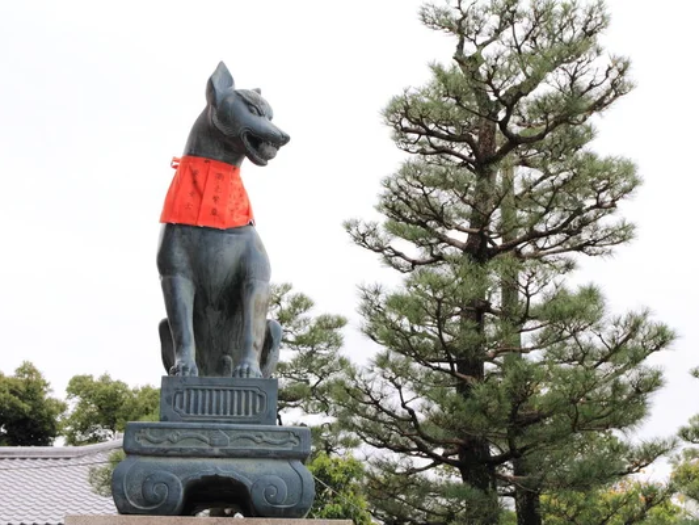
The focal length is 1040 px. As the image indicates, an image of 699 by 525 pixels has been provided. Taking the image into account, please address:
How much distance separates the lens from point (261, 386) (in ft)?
13.7

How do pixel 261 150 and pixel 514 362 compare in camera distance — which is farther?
pixel 514 362

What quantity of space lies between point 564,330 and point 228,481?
290 inches

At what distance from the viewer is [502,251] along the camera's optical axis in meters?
12.0

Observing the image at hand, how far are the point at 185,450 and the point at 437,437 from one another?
756 centimetres

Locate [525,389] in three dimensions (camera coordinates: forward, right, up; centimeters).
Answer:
(1047, 177, -128)

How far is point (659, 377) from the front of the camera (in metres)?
10.5

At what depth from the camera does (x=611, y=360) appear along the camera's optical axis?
10895 millimetres

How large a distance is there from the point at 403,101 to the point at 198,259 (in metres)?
7.16

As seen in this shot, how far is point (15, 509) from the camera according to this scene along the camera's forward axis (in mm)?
14913

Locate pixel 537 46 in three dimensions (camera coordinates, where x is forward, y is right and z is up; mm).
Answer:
(11414, 2066, 2377)

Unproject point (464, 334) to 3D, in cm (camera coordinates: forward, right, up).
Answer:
(1102, 123, -76)

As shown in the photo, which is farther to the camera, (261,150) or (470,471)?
(470,471)

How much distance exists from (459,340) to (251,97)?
22.7 ft

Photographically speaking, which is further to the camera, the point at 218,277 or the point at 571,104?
the point at 571,104

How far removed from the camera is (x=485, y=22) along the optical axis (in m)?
11.7

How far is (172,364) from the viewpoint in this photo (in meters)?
4.67

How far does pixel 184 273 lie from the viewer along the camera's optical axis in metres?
4.47

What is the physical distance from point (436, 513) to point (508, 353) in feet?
6.31

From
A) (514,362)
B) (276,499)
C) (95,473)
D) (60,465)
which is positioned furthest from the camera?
(60,465)

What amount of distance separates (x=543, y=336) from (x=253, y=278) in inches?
285

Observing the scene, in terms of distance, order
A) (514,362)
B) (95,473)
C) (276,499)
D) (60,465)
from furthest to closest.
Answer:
(60,465)
(95,473)
(514,362)
(276,499)

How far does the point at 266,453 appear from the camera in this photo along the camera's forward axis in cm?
404
